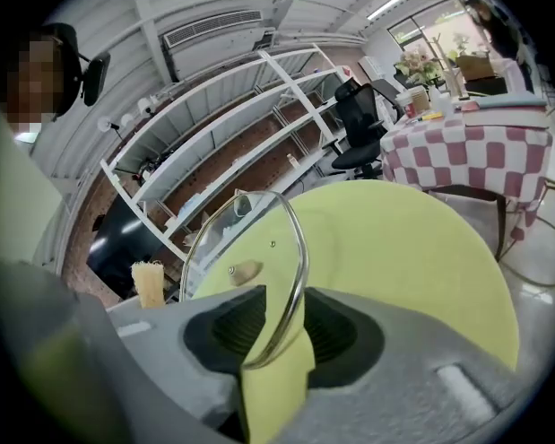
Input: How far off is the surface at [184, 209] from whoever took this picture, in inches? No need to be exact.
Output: 41 in
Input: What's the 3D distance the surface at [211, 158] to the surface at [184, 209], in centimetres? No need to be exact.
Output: 89 cm
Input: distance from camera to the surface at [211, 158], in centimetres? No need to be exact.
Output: 156 cm
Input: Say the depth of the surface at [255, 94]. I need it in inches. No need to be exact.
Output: 60 in
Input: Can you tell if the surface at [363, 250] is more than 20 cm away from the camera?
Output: no
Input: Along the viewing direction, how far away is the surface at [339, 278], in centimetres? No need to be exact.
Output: 14 cm
